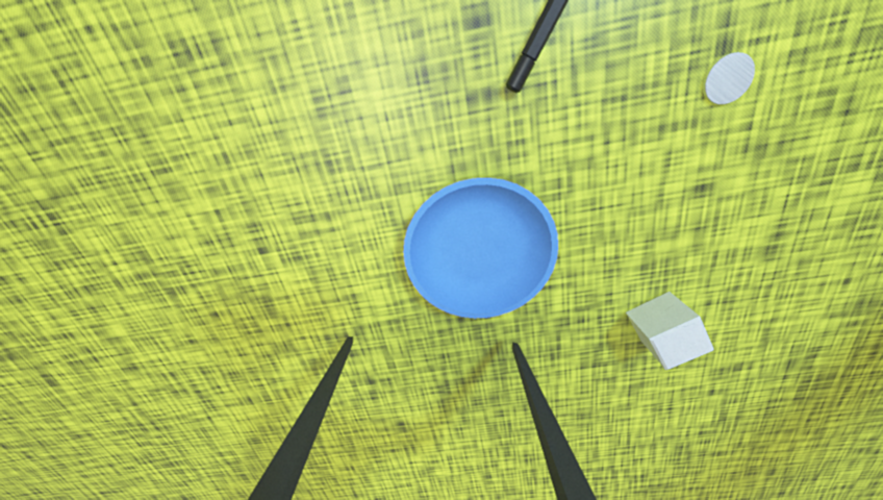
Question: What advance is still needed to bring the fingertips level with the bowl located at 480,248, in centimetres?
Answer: 0.5

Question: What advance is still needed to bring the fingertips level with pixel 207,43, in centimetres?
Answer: 0.6

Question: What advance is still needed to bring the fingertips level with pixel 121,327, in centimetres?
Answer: 1.5

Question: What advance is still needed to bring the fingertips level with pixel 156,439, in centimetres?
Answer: 2.1

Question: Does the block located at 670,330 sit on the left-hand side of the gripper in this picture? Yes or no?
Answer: No

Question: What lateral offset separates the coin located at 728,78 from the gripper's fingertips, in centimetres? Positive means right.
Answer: +12.7

